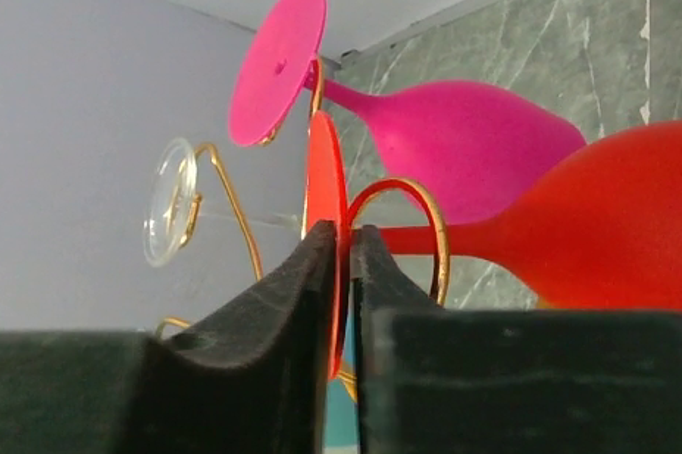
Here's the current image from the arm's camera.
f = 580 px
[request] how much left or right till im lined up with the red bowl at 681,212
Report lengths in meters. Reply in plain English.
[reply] The TCP must translate sideways to align with the red bowl at 681,212, by 0.094 meters to the right.
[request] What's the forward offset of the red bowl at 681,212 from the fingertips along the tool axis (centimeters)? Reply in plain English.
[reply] The along-axis distance from the fingertips to the red bowl at 681,212 works out to 1.3 centimeters.
